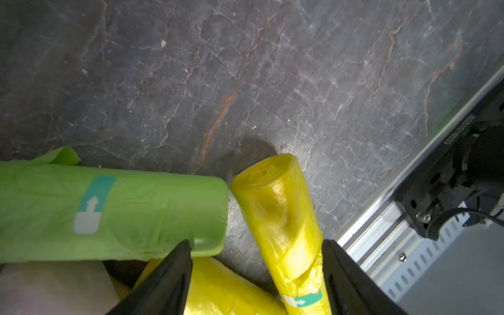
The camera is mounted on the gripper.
- relative position of the yellow roll @ <278, 207> wrt fingertips in gripper coords
I need it in centimeters.
= 1.5 right, 1.1 up, 2.0 forward
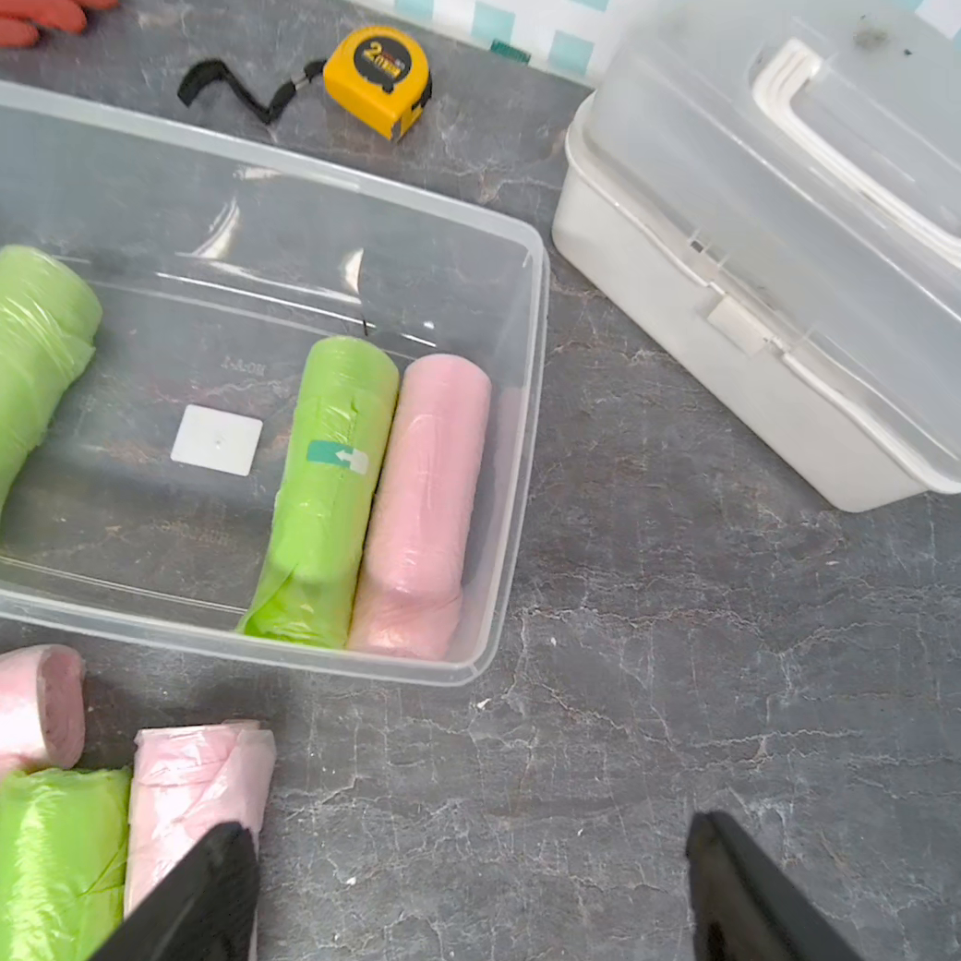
- relative position of the white case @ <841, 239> wrt fingertips in gripper coords
I need it in centimeters.
= 16.3 right, 6.8 up, 23.5 forward
